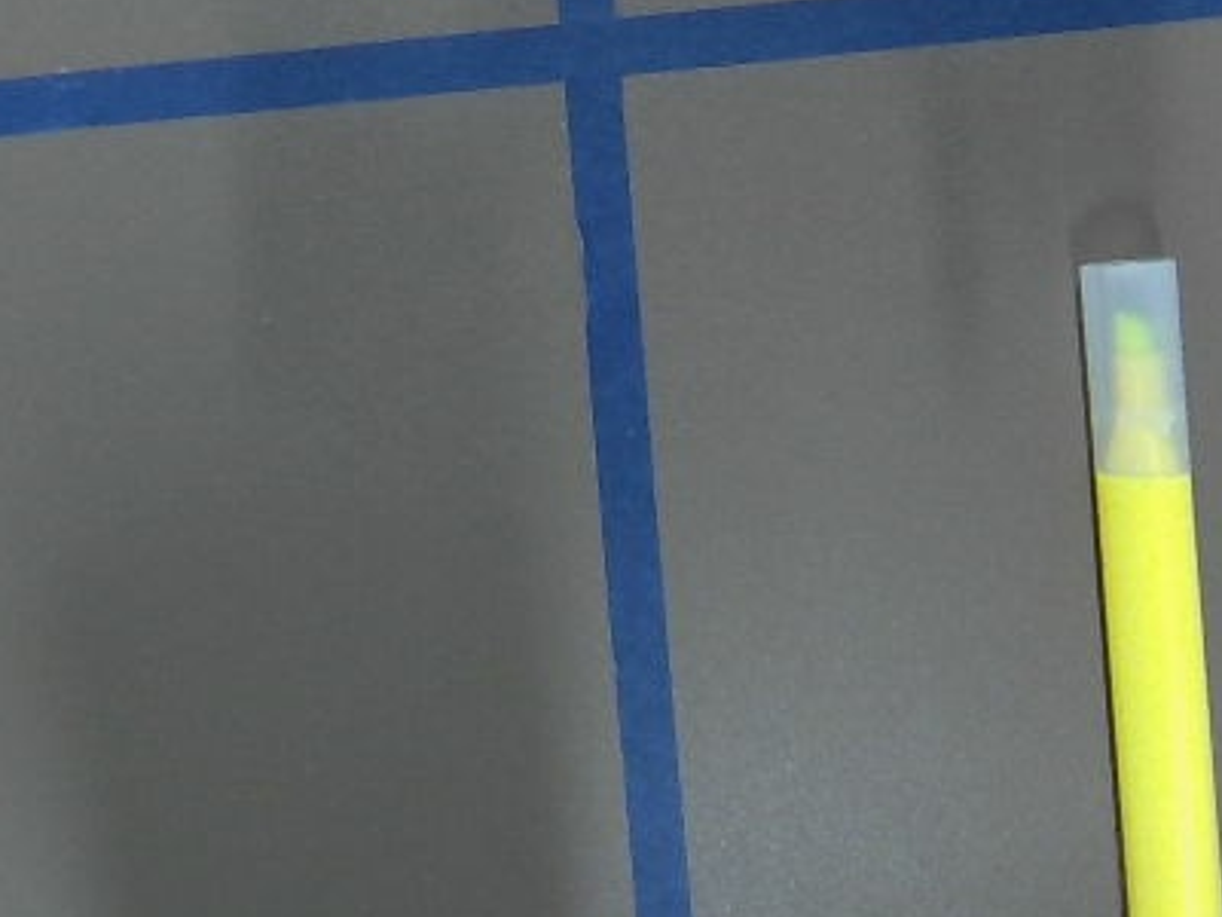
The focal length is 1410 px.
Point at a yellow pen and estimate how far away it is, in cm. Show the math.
Location: (1131, 310)
Edge pixels: (1106, 648), (1201, 641)
Apparent size = sqrt((1201 - 1106)**2 + (648 - 641)**2) = 95 px
Physical size ~ 1.5 cm
Distance = focal length * physical size / apparent size = 1410 * 1.5 / 95 = 22.3 cm
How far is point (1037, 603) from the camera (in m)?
0.248
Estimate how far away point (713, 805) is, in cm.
25.4
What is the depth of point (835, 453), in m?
0.249
